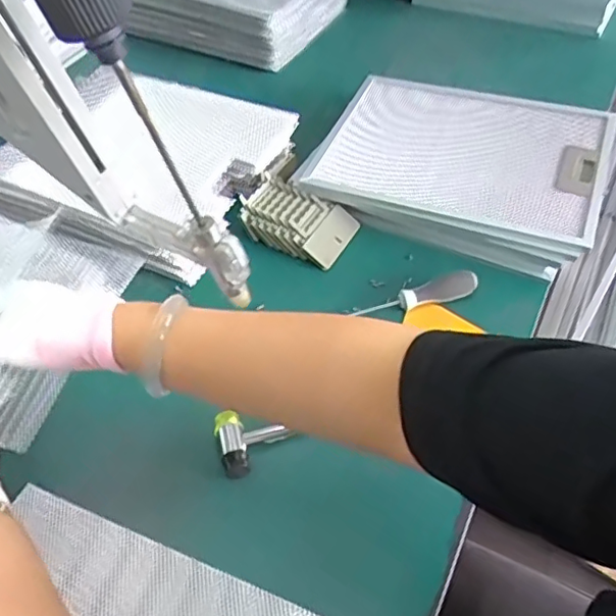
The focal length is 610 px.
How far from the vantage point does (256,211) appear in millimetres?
740

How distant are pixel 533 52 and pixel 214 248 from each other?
1011 mm

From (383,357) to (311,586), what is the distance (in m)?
0.22

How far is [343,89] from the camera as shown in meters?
1.02

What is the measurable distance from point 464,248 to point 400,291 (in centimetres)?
10.9

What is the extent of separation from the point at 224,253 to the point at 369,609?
1.170ft

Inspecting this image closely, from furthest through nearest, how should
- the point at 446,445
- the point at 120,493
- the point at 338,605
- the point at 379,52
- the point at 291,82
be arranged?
the point at 379,52
the point at 291,82
the point at 120,493
the point at 338,605
the point at 446,445

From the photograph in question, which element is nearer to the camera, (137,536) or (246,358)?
(246,358)

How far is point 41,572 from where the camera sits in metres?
0.37

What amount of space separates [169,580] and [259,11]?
79.4 centimetres

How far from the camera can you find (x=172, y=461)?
584mm

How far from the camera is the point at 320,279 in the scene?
2.372ft

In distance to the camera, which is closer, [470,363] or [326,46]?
[470,363]

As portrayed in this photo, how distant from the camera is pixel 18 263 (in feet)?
2.19

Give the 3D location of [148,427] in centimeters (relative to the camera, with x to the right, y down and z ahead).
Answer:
(-15.9, 12.0, 61.2)

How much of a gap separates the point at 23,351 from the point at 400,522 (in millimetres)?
333

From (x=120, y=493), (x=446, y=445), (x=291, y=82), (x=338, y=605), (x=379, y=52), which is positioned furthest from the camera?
(x=379, y=52)

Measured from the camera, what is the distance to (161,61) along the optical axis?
1046 millimetres

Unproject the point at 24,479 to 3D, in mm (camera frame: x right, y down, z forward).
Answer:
(-256, 156, 555)

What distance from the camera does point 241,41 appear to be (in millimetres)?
961

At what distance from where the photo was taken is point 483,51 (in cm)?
110.2

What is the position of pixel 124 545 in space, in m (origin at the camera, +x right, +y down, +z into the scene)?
(-0.156, 0.203, 0.524)

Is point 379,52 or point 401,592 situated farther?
point 379,52
